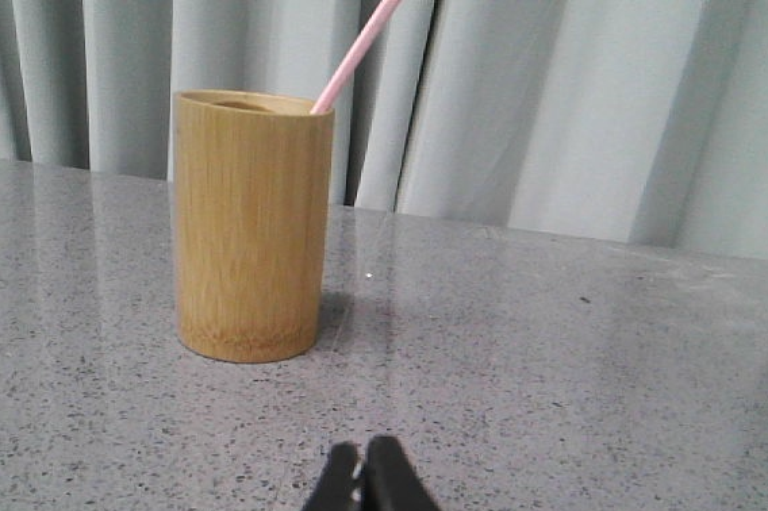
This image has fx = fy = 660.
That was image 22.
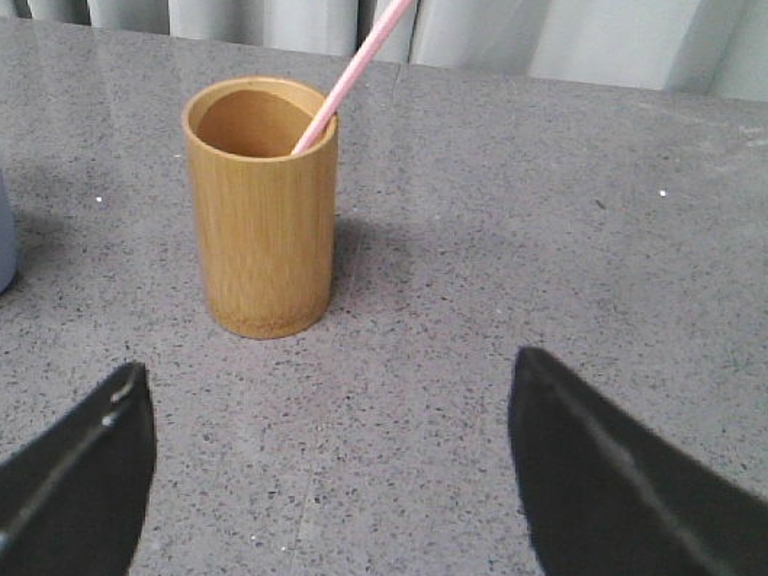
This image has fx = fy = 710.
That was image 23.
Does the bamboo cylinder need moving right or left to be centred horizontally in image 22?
right

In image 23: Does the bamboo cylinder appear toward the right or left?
left

